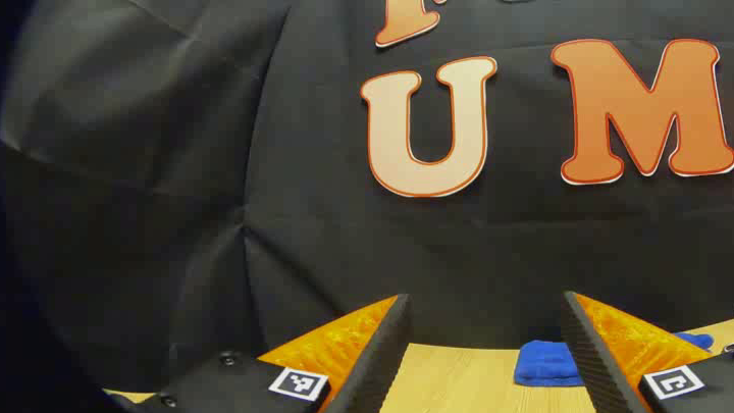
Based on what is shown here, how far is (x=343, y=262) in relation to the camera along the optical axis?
0.77 metres

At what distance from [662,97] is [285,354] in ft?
2.21

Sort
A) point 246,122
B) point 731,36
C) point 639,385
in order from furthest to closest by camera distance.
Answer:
point 246,122
point 731,36
point 639,385

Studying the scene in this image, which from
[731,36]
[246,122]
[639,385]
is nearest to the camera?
[639,385]

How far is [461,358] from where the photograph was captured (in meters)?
0.62

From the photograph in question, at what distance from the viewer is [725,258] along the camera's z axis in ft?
1.02

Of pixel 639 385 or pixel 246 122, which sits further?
pixel 246 122

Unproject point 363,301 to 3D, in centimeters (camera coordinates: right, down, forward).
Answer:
(-2.2, 25.8, 76.5)

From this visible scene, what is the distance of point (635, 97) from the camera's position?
1.349 feet

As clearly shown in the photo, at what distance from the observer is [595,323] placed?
0.317ft

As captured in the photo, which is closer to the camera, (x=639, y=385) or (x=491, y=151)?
(x=639, y=385)

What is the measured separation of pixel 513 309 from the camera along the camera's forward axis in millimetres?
602

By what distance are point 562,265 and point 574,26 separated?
581mm

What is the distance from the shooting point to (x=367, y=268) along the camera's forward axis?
2.458 ft

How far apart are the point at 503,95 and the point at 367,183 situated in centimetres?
36.6

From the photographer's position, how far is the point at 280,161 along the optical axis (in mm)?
820

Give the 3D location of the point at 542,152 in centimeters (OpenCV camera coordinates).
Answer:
(32.8, -11.3, 54.0)

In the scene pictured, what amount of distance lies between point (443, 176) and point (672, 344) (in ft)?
1.96

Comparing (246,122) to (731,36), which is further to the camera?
(246,122)

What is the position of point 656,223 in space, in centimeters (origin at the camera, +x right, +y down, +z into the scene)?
(50.5, 5.9, 41.6)

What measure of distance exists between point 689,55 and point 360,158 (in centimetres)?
76.4

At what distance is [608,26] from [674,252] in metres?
0.56

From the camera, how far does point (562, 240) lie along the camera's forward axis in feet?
1.75
